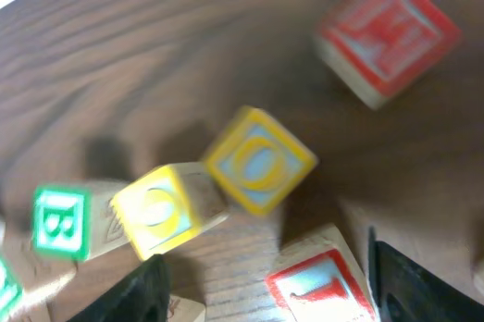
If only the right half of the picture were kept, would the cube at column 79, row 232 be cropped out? Yes.
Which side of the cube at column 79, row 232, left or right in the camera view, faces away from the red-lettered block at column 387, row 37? Left.
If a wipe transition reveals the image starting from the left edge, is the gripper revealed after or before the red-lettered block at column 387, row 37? Before.
